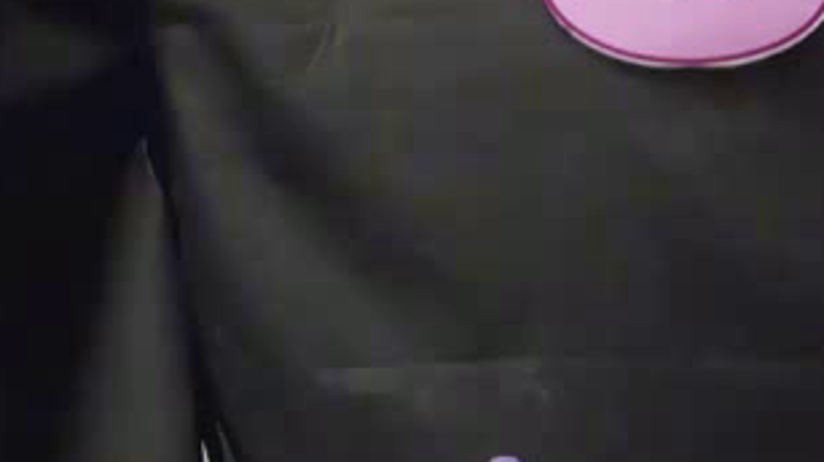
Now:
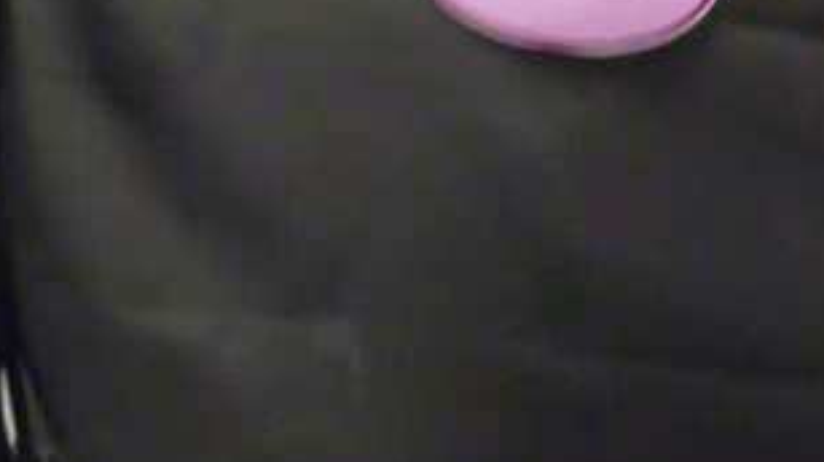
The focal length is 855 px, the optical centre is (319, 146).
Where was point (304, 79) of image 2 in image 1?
[463, 130]
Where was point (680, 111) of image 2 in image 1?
[820, 108]
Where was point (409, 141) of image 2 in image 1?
[571, 176]
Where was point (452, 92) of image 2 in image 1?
[600, 122]
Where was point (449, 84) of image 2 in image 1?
[596, 115]
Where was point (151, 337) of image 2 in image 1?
[351, 392]
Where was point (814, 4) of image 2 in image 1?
out of view
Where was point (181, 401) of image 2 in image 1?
[386, 450]
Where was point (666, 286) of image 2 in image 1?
out of view
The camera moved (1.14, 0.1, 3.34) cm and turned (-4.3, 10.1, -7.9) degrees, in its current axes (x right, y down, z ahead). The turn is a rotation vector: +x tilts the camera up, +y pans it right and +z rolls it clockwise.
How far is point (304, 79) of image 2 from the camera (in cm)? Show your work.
Match in image 1: (463, 130)
Lens distortion: too large to triangulate
Estimated depth ≈ 63.4 cm
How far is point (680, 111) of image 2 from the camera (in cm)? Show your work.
Match in image 1: (820, 108)
Lens distortion: too large to triangulate
Estimated depth ≈ 59.7 cm
